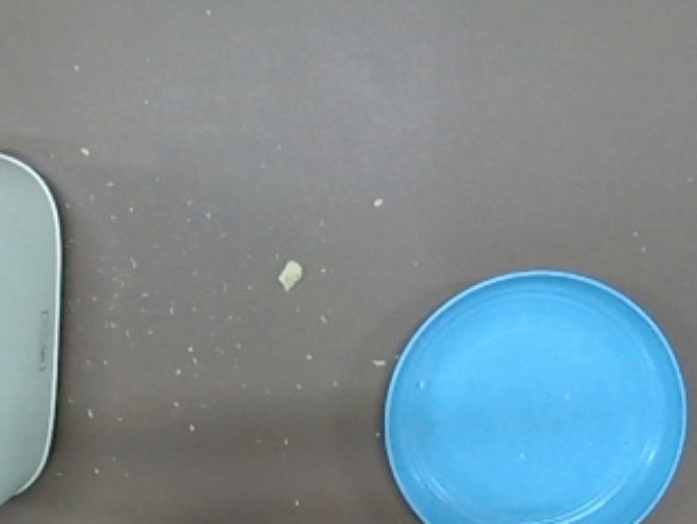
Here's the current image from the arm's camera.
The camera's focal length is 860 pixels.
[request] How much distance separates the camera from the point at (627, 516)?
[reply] Looks like 568 mm.
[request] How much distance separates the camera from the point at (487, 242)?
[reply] Looks like 576 mm.
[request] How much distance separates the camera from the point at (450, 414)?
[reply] Looks like 575 mm.
